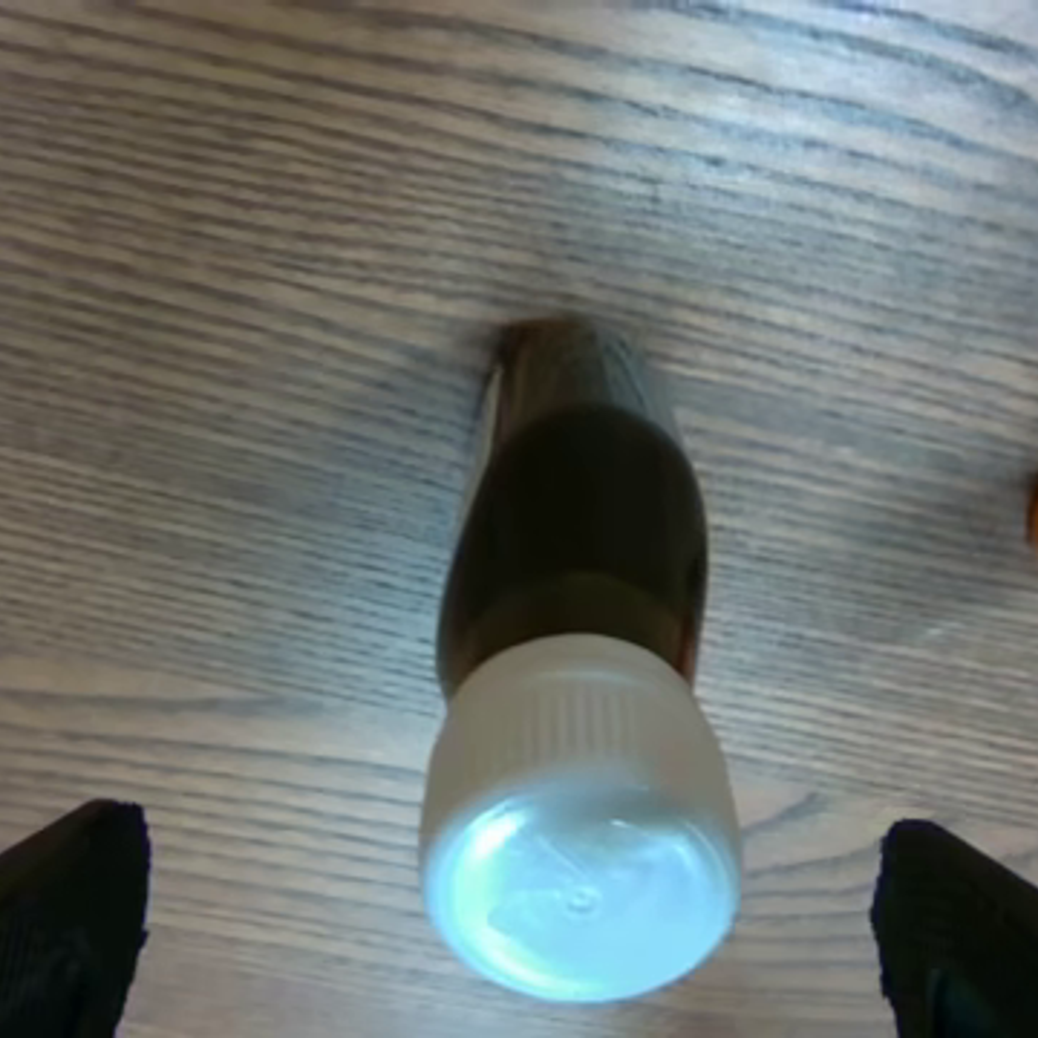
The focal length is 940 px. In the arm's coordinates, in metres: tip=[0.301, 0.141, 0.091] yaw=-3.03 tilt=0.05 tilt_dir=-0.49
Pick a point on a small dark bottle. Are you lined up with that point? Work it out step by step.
Small dark bottle: at (572, 549)
Going straight down, the gripper lands at: (499, 853)
Gap right in the picture ≈ 0.007 m
Gap up in the picture ≈ 0.023 m
Picture right, in the arm's axes = (cos(yaw), sin(yaw)) = (cos(-3.03), sin(-3.03)) = (-0.994, -0.111)
Picture up, in the arm's axes = (-sin(yaw), cos(yaw)) = (0.111, -0.994)
Move = gap right · picture right + gap up · picture up = 0.007 · (-0.994, -0.111) + 0.023 · (0.111, -0.994) = (-0.004, -0.024) m
Target = tip + move = (0.301, 0.141) + (-0.004, -0.024) = (0.297, 0.117) m
Distance to move = √((-0.004)² + (-0.024)²) = 0.024 m
Lined up (within 0.02 m)? 0.024 ≥ 0.02, so no
